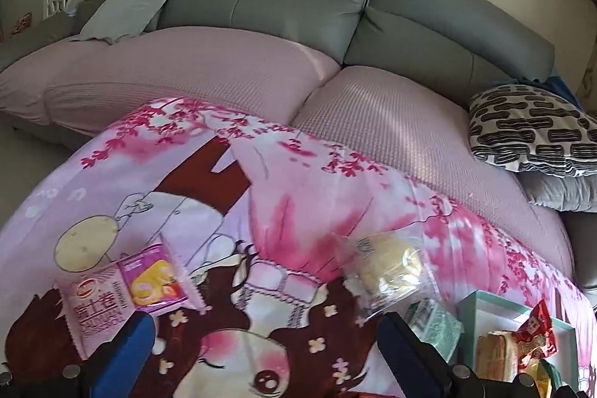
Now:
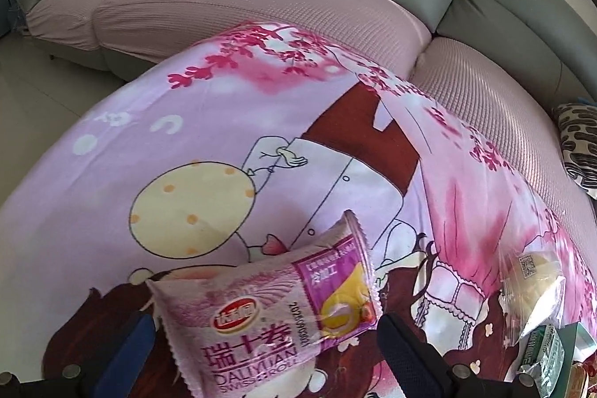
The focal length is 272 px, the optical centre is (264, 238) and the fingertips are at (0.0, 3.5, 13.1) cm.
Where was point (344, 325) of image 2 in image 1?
[149, 297]
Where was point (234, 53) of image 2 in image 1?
[125, 135]
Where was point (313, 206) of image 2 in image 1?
[151, 234]
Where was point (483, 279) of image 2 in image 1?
[319, 268]
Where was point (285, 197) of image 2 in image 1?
[134, 230]
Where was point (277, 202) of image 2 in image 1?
[129, 234]
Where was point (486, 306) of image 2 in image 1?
[324, 291]
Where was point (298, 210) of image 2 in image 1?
[141, 237]
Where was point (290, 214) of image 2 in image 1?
[136, 240]
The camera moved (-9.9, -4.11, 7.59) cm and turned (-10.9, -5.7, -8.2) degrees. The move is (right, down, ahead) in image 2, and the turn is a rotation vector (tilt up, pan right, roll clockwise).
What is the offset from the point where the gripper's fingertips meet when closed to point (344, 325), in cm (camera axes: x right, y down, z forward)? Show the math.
In image 1: (149, 297)
Lens distortion: too large to triangulate
Depth by eye ~ 10.9 cm
Right of the camera ~ 3.5 cm
Down from the camera ~ 3.8 cm
From the fingertips = (right, down, depth) - fingertips = (3.5, 3.8, 10.9) - (0.0, 3.5, 13.1) = (3.5, 0.3, -2.2) cm
Between the fingers? maybe
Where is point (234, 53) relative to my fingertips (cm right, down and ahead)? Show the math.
In image 1: (125, 135)
Lens distortion: too large to triangulate
Depth by eye ~ 20.9 cm
Right of the camera ~ -2.7 cm
Down from the camera ~ -17.2 cm
From the fingertips = (right, down, depth) - fingertips = (-2.7, -17.2, 20.9) - (0.0, 3.5, 13.1) = (-2.7, -20.7, 7.8) cm
Between the fingers? no
